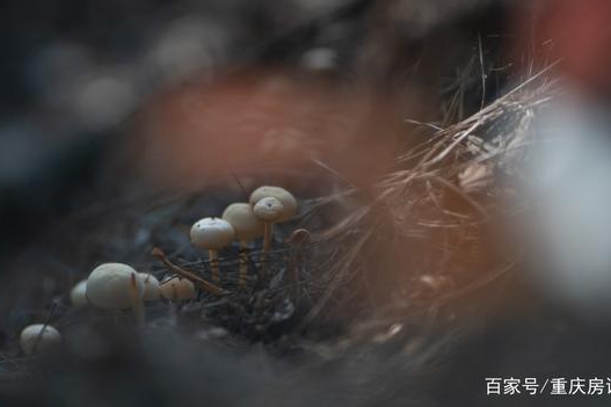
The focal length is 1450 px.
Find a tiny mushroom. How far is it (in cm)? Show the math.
Location: (244, 231)
Opposite edges: (241, 203), (244, 283)
Span in pixels = sqrt((244 - 241)**2 + (283 - 203)**2) = 80 px
Real span ~ 3.4 cm
Depth = focal length * real span / span in pixels = 1450 * 3.4 / 80 = 61.6 cm
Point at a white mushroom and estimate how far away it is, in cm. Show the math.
Location: (271, 211)
Opposite edges: (263, 269), (275, 186)
Span in pixels = sqrt((275 - 263)**2 + (269 - 186)**2) = 84 px
Real span ~ 3.6 cm
Depth = focal length * real span / span in pixels = 1450 * 3.6 / 84 = 62.1 cm
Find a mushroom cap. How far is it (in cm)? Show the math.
Location: (113, 286)
Opposite edges: (87, 289), (143, 283)
Span in pixels = sqrt((143 - 87)**2 + (289 - 283)**2) = 56 px
Real span ~ 2.2 cm
Depth = focal length * real span / span in pixels = 1450 * 2.2 / 56 = 57.0 cm
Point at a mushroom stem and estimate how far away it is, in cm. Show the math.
Location: (186, 273)
Opposite edges: (151, 251), (219, 293)
Span in pixels = sqrt((219 - 151)**2 + (293 - 251)**2) = 80 px
Real span ~ 3.4 cm
Depth = focal length * real span / span in pixels = 1450 * 3.4 / 80 = 61.6 cm
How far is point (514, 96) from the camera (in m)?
0.612
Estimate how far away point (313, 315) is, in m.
0.577
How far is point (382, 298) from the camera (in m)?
0.576
